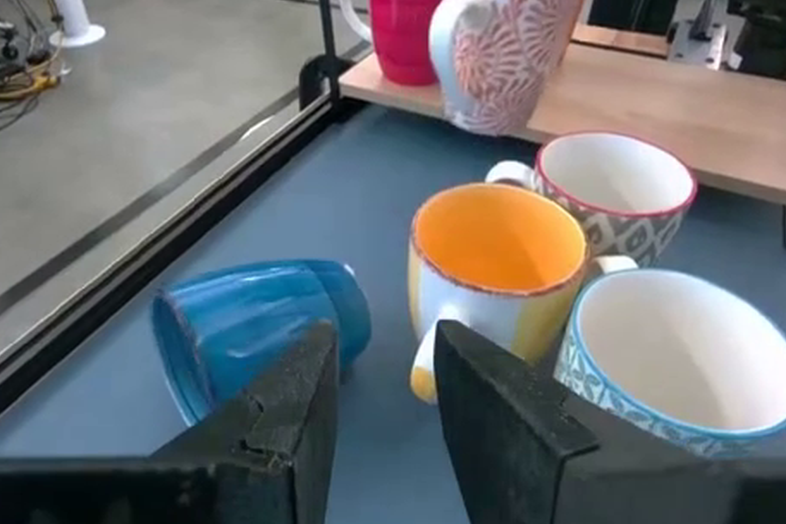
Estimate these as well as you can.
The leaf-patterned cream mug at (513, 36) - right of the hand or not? yes
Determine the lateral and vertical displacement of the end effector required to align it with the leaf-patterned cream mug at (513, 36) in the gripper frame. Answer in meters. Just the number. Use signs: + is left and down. -0.097, -0.060
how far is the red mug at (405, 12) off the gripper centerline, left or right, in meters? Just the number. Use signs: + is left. -0.047
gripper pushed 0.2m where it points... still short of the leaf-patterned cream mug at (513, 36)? yes
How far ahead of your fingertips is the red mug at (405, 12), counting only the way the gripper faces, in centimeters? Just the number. 42.3
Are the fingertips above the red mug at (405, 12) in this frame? no
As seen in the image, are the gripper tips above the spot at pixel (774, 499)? yes
